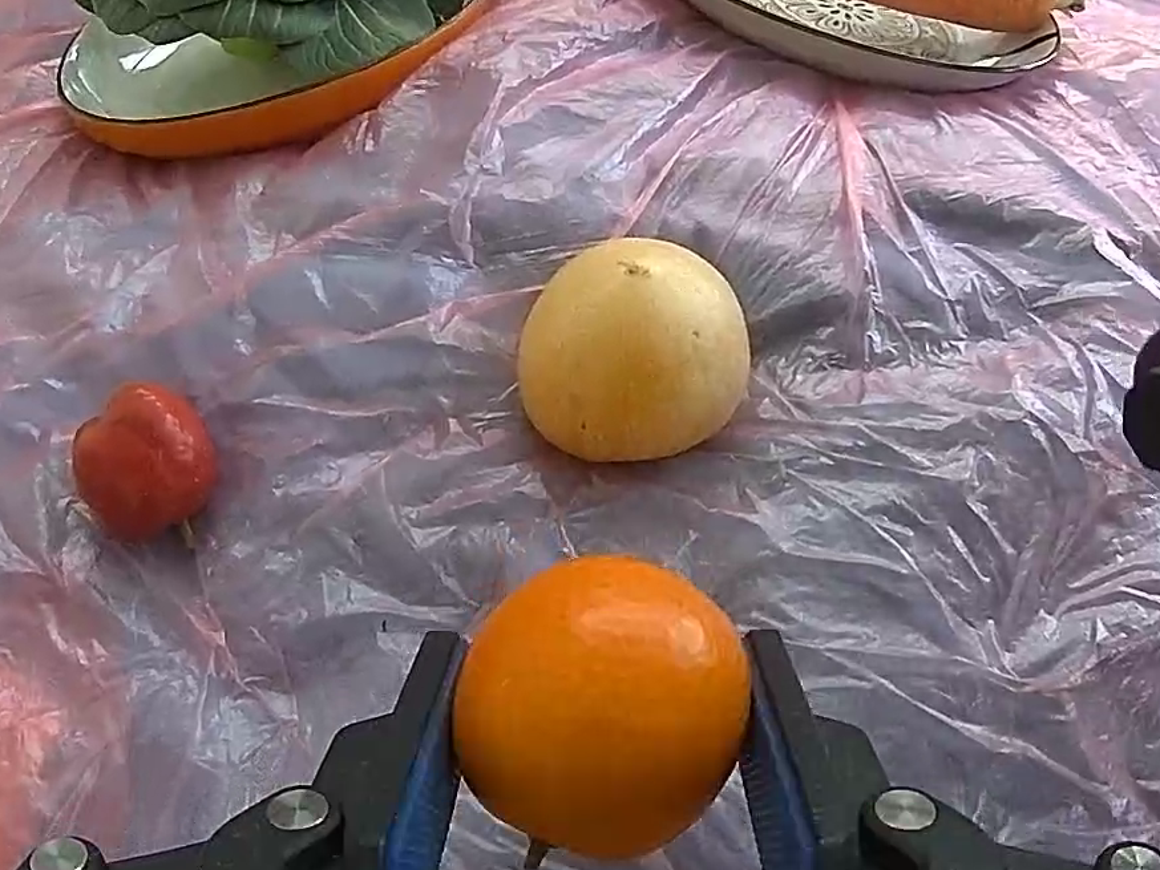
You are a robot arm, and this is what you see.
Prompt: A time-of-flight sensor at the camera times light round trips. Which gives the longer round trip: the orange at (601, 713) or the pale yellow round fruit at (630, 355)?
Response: the pale yellow round fruit

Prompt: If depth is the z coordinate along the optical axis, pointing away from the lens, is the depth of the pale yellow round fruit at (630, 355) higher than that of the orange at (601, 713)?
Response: yes

